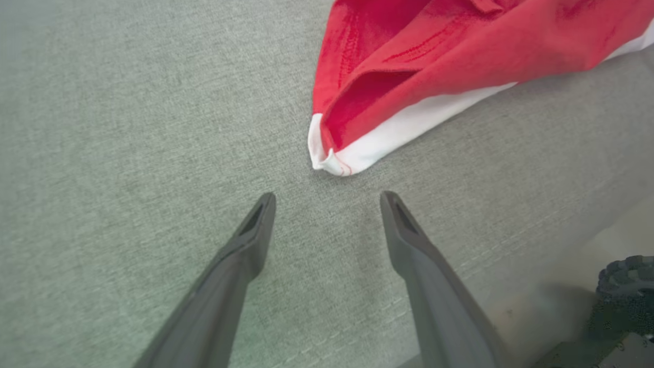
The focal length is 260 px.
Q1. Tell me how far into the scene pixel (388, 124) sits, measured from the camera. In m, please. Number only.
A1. 0.130

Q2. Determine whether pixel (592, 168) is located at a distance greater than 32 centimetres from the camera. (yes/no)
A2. No

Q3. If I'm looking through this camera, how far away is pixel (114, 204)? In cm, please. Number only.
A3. 10.8

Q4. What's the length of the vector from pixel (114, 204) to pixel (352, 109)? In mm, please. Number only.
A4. 116

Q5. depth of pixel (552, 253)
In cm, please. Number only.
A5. 13.2

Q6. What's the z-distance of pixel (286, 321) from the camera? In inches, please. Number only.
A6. 4.1

